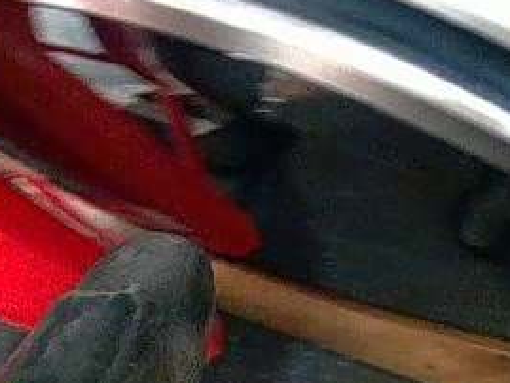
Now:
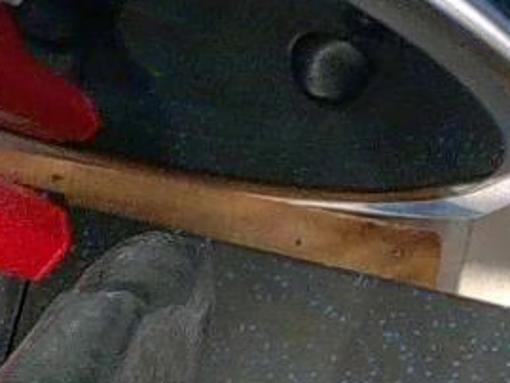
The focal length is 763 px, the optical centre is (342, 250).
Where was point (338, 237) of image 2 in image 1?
[472, 367]
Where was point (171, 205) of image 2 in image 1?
[311, 317]
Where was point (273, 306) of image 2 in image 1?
out of view
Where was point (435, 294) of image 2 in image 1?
out of view
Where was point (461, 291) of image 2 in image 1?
out of view
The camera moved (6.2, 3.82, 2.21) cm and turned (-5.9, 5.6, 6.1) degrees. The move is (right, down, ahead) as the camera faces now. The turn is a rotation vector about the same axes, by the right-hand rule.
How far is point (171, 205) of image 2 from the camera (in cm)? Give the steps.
In image 1: (311, 317)
Lens distortion: small
Corrected for the turn = (311, 317) rotated by (5.9, -5.6, -6.1) degrees = (239, 245)
Parallax in x = 239 - 171 = 68 px
Pixels from centre = 239 - 342 = -103 px
Depth = (focal length * move right - pixels from centre * move ahead) / parallax = (763 * 6.2 - (-103) * 2.21) / 68 = (4730.6 - (-227.63)) / 68 = 4958.23 / 68 = 72.9 cm
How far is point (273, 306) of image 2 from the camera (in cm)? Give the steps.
In image 1: out of view, so can't triangulate
Estimated depth ~ 65.1 cm
